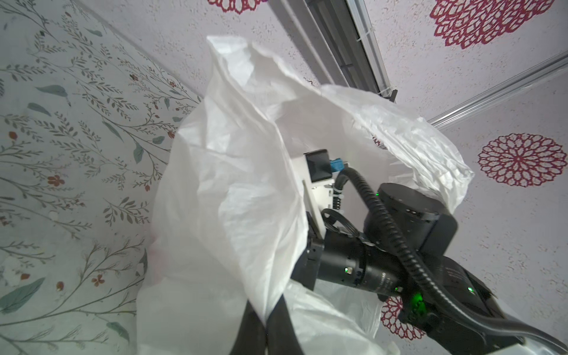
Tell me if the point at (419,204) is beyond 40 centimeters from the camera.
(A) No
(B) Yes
A

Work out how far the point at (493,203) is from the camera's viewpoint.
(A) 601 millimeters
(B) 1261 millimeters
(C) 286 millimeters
A

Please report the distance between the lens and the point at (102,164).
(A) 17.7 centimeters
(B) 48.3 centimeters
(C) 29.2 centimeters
C

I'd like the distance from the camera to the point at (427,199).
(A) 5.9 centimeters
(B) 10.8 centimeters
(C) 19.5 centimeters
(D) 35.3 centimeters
C

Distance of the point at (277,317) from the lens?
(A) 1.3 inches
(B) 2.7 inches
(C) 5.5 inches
B

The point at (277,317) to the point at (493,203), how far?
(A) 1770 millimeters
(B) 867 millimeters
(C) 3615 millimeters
B

